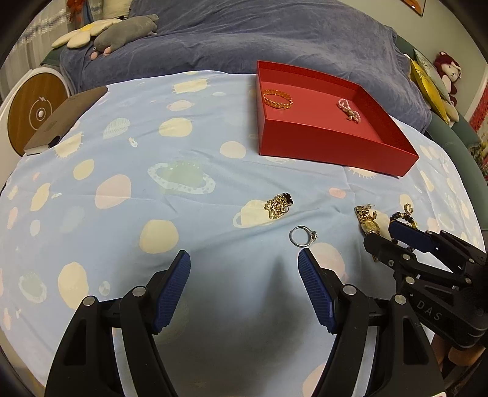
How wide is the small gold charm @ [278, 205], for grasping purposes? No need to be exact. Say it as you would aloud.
Two centimetres.
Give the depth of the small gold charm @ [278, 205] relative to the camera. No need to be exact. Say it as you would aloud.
Eighteen centimetres.
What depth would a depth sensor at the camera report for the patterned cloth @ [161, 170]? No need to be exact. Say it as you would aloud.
Eighteen centimetres.
